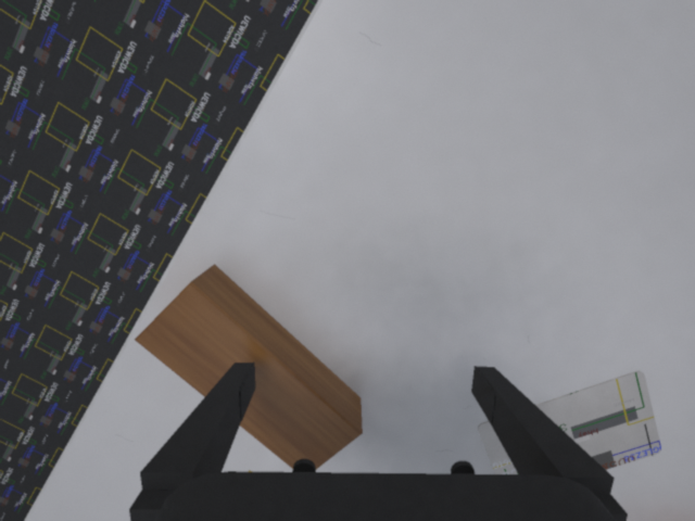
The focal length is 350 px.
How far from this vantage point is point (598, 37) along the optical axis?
137 millimetres

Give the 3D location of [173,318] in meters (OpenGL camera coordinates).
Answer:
(-0.070, -0.023, -0.141)

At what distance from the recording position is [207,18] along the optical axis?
0.782 metres

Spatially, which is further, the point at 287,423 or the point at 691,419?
the point at 691,419

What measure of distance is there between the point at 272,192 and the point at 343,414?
102mm

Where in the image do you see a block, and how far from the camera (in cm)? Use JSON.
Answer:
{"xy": [286, 369], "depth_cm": 14.7}

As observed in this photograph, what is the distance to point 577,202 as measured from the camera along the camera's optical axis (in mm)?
154

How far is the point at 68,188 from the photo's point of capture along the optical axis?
0.883 meters

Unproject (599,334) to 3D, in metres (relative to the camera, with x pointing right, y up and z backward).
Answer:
(0.122, -0.036, -0.171)

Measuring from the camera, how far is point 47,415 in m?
1.064

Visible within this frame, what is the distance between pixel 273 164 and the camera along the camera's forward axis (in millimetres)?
151

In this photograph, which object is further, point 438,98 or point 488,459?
point 488,459

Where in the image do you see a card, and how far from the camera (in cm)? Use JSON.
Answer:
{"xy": [596, 423], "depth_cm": 18.4}

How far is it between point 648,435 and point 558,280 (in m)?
0.104

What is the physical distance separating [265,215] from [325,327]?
0.197 ft

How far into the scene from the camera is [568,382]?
0.178 meters

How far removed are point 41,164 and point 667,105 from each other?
3.785 ft

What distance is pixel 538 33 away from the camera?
13.7 cm
